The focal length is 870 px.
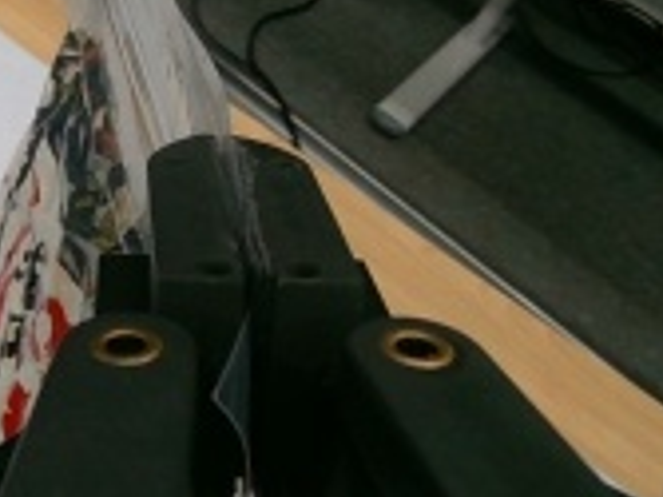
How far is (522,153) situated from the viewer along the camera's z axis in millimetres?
1694

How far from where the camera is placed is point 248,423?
0.086m

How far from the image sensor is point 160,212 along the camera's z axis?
3.57 inches

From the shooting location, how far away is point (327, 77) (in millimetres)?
1623

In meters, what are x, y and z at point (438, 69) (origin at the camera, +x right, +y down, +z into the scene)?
(0.195, -0.341, 1.695)

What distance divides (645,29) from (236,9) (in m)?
0.982

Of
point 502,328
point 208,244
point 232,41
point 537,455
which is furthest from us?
point 232,41

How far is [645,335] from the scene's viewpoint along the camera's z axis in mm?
1543

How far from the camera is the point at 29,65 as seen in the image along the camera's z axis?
515 mm

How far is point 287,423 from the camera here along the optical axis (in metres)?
0.084

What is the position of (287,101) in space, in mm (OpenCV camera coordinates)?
(-81, -263, 1550)

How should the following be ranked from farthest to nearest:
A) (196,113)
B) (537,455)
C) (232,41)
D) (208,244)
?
1. (232,41)
2. (196,113)
3. (208,244)
4. (537,455)

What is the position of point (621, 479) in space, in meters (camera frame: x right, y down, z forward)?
(0.154, 0.126, 0.532)

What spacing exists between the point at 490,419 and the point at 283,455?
0.024 m

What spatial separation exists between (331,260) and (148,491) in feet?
0.110

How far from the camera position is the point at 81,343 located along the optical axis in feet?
0.232

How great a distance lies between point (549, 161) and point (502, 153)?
96 millimetres

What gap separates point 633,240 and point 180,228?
1665 millimetres

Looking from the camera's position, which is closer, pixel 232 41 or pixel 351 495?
pixel 351 495

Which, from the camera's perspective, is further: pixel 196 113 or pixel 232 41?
pixel 232 41

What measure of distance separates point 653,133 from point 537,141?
0.281 m

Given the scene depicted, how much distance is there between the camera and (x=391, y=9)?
1.804 m

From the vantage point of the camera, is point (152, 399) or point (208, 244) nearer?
point (152, 399)
